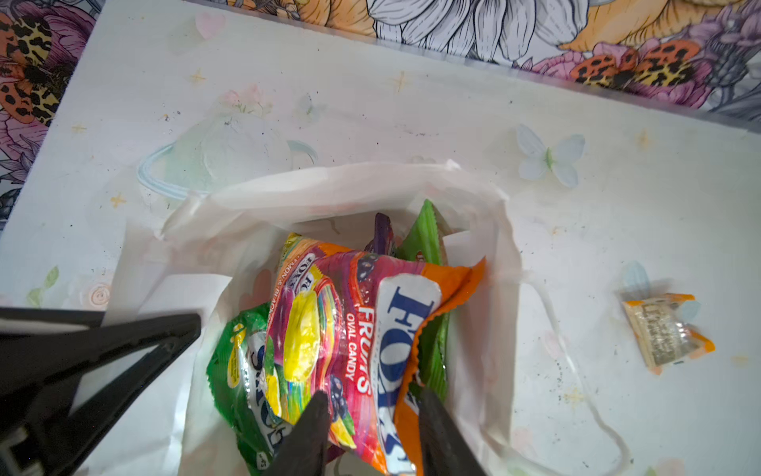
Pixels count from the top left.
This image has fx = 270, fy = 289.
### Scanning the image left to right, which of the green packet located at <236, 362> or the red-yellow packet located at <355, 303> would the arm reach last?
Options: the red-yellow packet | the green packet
the red-yellow packet

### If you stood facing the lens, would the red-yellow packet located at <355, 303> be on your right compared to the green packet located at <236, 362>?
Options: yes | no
no

